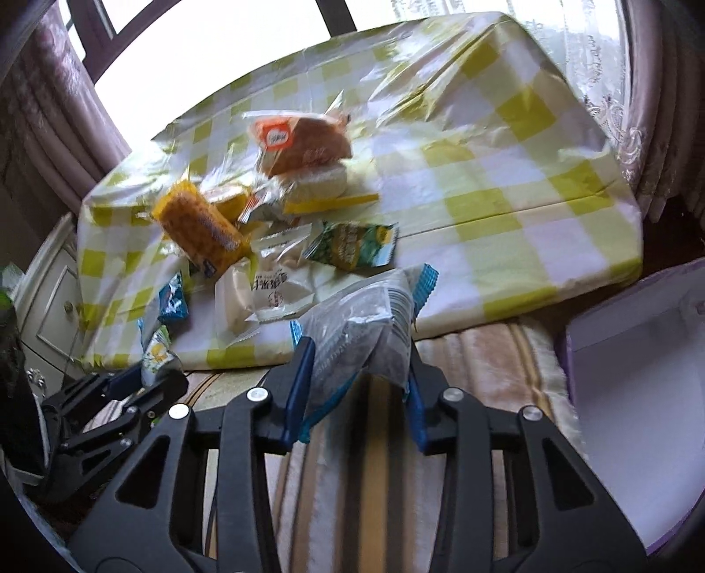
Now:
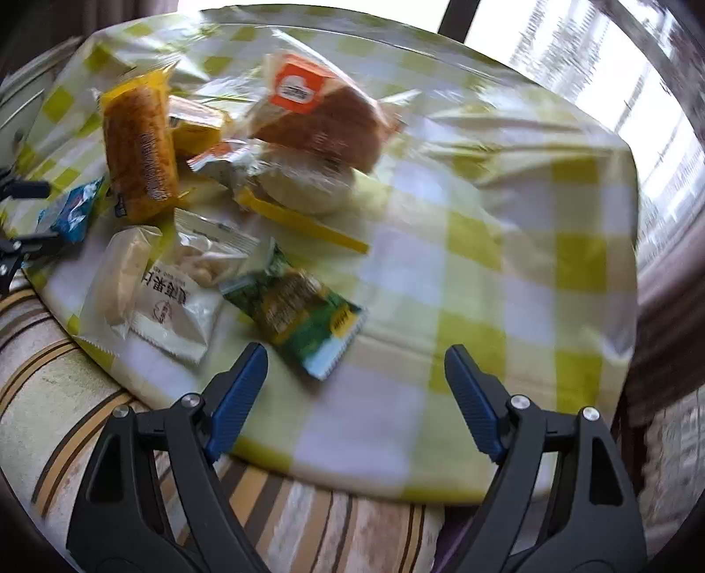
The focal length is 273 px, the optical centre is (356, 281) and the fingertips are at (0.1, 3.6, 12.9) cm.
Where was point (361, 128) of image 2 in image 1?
[326, 134]
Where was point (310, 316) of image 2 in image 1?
[363, 240]
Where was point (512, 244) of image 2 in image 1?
[472, 137]
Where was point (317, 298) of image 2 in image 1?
[361, 228]
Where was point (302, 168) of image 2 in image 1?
[310, 175]
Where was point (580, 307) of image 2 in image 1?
[547, 141]
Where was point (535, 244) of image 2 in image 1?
[487, 126]
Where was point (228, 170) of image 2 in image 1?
[267, 208]
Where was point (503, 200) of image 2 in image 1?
[448, 116]
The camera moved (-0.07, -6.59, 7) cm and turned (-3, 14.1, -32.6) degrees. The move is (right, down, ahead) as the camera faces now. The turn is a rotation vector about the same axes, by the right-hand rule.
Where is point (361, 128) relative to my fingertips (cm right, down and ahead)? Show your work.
Same point in image 1: (326, 134)
Lens distortion: too large to triangulate
Depth by eye ≈ 15.7 cm
Right of the camera ≈ 0.3 cm
Down from the camera ≈ -9.9 cm
Offset = (right, down, depth) − fingertips = (0.3, -9.9, 15.7) − (0.1, 3.6, 12.9) = (0.2, -13.5, 2.8) cm
If I closed now, would that point be between the fingertips? no
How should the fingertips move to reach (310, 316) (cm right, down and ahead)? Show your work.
Same point in image 1: (363, 240)
Lens distortion: small
Without the rotation = (363, 240) rotated by (3, -14.1, 32.6) degrees = (324, 217)
Shift in y = 217 − 316 = -99 px
Pixels from centre = 217 − 281 = -64 px
Depth = (focal length × move down − pixels from centre × move ahead) / shift = (273 × (-6.59) − (-64) × 7) / (-99) = (-1799.07 − (-448)) / (-99) = -1351.07 / (-99) = 13.6 cm
Right of the camera = (x − centre x) × depth / focal length = (310 − 356) × 13.6 / 273 = -2.3 cm
Down from the camera = (y − centre y) × depth / focal length = (316 − 281) × 13.6 / 273 = 1.7 cm
Offset = (right, down, depth) − fingertips = (-2.3, 1.7, 13.6) − (0.1, 3.6, 12.9) = (-2.4, -1.9, 0.7) cm
If I closed now, would that point be between the fingertips? maybe
